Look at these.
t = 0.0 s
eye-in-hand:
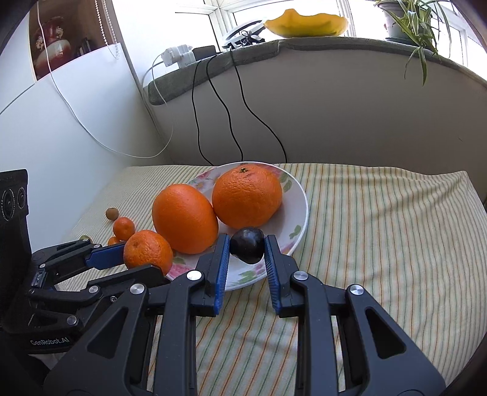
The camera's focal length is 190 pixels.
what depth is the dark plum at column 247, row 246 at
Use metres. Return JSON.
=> {"result_m": 0.11}
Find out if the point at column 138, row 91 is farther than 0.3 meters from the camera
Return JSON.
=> {"result": true}
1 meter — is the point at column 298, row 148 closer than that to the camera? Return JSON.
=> {"result": true}
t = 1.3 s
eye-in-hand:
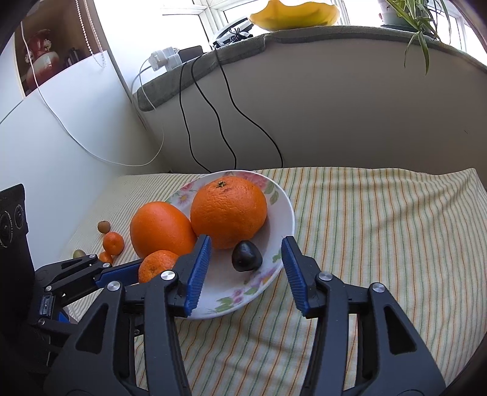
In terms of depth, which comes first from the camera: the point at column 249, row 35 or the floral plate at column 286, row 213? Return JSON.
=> {"result": "floral plate at column 286, row 213"}
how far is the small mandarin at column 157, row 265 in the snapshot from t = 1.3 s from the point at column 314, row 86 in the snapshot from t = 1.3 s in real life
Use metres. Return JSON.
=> {"result_m": 0.35}
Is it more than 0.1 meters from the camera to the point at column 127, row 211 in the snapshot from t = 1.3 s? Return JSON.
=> {"result": true}
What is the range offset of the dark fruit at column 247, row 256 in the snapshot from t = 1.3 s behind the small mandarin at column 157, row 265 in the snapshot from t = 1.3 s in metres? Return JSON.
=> {"result_m": 0.03}
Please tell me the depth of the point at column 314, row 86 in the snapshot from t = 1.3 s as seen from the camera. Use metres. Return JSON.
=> {"result_m": 0.29}
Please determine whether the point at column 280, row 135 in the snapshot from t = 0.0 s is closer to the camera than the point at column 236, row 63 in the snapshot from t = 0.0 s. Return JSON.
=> {"result": false}
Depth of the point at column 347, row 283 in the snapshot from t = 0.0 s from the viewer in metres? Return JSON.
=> {"result_m": 0.13}
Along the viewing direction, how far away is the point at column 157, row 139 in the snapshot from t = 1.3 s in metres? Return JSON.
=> {"result_m": 0.54}
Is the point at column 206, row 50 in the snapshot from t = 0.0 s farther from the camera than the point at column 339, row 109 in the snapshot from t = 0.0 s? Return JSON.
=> {"result": true}
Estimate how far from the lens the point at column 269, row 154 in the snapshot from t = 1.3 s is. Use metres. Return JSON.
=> {"result_m": 0.44}
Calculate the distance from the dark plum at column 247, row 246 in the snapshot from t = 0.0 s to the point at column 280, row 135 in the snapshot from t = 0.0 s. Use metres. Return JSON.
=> {"result_m": 0.37}
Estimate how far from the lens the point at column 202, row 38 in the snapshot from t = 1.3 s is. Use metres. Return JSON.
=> {"result_m": 0.78}
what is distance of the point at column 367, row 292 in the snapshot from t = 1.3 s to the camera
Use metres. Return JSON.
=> {"result_m": 0.06}
